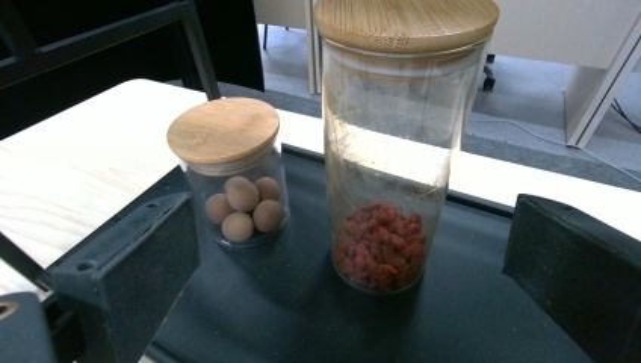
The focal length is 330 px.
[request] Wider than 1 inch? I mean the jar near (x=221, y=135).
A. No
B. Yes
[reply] B
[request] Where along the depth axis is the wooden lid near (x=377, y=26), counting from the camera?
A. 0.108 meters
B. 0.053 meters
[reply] A
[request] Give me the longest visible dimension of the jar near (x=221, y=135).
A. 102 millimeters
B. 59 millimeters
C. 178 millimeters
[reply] A
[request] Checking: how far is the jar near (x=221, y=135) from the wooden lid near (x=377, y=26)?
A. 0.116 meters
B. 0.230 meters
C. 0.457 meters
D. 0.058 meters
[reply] A
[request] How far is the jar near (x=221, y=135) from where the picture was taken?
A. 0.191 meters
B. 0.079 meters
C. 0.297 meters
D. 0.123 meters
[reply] A
